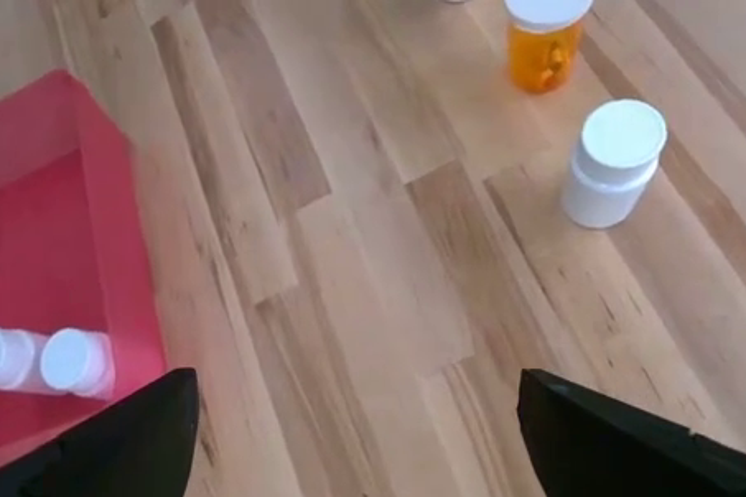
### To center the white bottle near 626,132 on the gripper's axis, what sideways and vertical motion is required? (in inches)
Right 5.2in, then up 1.6in

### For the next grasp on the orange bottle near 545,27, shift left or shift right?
Right

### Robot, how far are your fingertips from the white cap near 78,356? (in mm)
246mm

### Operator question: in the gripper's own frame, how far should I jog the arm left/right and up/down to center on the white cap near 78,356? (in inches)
Left 5.8in, then down 3.3in

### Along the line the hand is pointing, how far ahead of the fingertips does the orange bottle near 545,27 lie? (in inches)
8.4in

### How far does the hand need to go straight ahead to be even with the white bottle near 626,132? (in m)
0.159m

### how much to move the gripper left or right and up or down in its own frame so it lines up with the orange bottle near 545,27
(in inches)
Right 4.3in, then up 3.6in

